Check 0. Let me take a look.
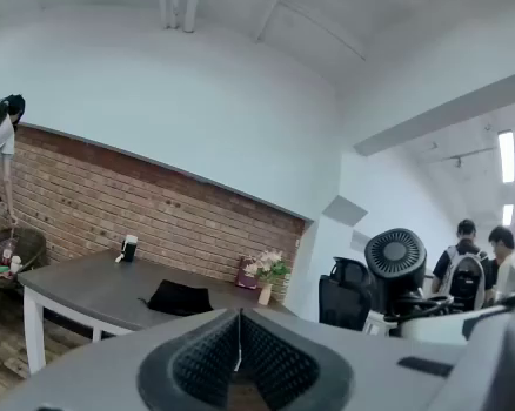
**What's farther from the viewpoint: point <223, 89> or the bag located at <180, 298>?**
point <223, 89>

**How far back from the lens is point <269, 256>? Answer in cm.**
95.1 cm

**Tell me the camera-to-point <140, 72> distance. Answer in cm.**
107.3 cm

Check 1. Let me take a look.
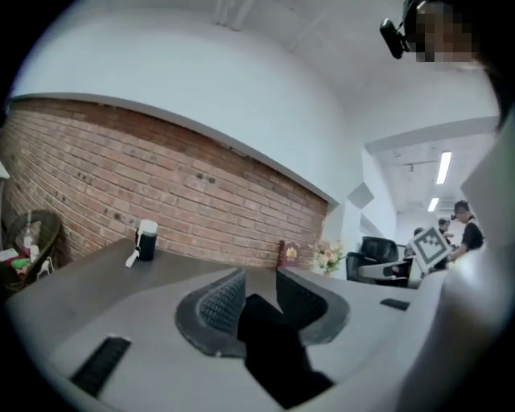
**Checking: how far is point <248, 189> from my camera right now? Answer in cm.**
77.3 cm

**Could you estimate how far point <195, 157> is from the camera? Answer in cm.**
62.7 cm

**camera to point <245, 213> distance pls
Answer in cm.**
75.9 cm

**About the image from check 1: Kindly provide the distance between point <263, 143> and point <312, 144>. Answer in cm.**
46.4 cm

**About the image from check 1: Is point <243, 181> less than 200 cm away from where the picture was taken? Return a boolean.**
true

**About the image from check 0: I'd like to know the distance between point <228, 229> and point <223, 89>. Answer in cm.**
114.7 cm

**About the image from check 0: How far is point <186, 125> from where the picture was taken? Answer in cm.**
116.7 cm

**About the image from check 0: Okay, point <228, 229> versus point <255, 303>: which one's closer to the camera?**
point <255, 303>

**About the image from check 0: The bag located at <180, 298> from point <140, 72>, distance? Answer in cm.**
166.3 cm

